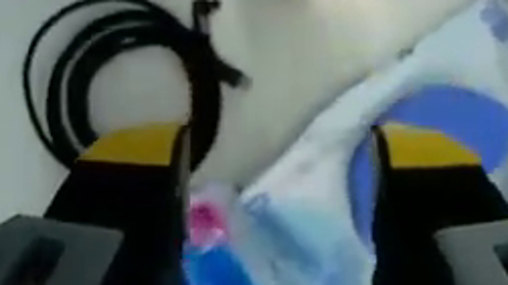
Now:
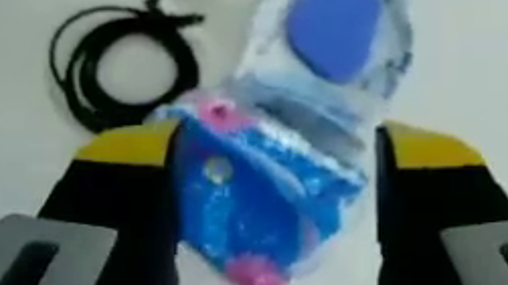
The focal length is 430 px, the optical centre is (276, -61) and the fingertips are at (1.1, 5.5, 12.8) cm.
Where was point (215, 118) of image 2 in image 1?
[200, 218]
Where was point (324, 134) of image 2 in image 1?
out of view
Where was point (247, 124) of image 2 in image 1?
[229, 252]
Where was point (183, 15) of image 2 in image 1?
[226, 63]
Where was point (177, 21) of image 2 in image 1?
[216, 65]
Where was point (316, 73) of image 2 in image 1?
[354, 225]
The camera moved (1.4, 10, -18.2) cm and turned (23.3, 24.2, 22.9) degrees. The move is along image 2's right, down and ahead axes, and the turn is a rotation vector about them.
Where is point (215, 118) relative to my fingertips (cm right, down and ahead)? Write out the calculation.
Match in image 1: (200, 218)
Lens distortion: too large to triangulate
Estimated depth ≈ 27.6 cm
Right of the camera ≈ -4.2 cm
Down from the camera ≈ 12.4 cm
Offset = (right, down, depth) - fingertips = (-4.2, 12.4, 27.6) - (1.1, 5.5, 12.8) = (-5.3, 6.9, 14.8) cm
Between the fingers? no
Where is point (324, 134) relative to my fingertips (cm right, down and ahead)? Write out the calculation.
Match in image 1: out of view, so can't triangulate
Estimated depth ≈ 27.1 cm
Right of the camera ≈ 3.3 cm
Down from the camera ≈ 13.4 cm
Offset = (right, down, depth) - fingertips = (3.3, 13.4, 27.1) - (1.1, 5.5, 12.8) = (2.2, 7.9, 14.3) cm
Between the fingers? no
